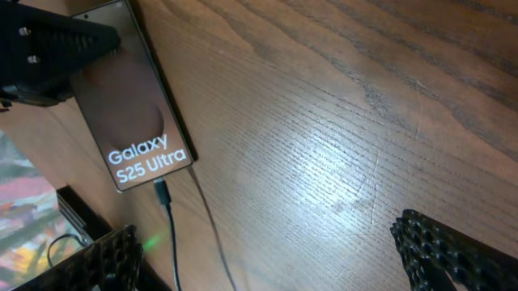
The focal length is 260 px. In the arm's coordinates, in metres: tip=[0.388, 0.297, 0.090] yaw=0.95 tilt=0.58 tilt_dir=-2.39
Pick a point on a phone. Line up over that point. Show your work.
Phone: pixel (117, 86)
Spot straight below the gripper: (338, 158)
Error right in the picture ≈ -0.193 m
Error up in the picture ≈ 0.039 m
Picture right, in the arm's axes = (cos(yaw), sin(yaw)) = (cos(0.95), sin(0.95)) = (0.582, 0.813)
Picture up, in the arm's axes = (-sin(yaw), cos(yaw)) = (-0.813, 0.582)
Move = error right × picture right + error up × picture up = -0.193 × (0.582, 0.813) + 0.039 × (-0.813, 0.582) = (-0.144, -0.134) m
Goal = tip + move = (0.388, 0.297) + (-0.144, -0.134) = (0.244, 0.163) m
Length of the move = √((-0.144)² + (-0.134)²) = 0.197 m
Lined up already (within 0.02 m)? 0.197 ≥ 0.02, so no
